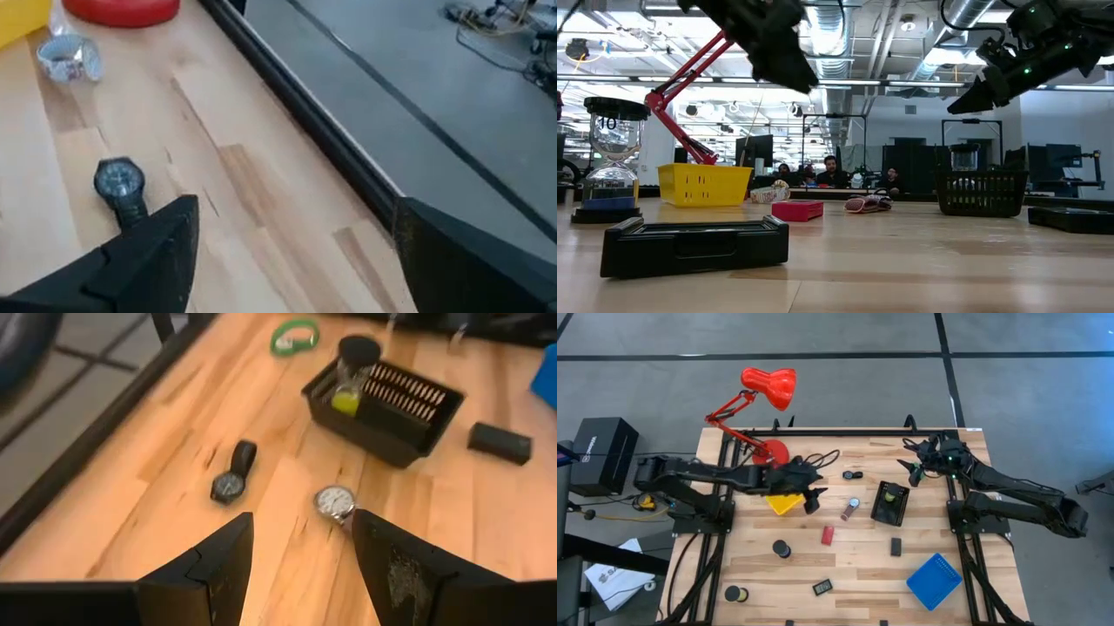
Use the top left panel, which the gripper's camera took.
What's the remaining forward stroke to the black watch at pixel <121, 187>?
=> Approx. 18.9 cm
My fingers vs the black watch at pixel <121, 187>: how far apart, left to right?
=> Left by 11.2 cm
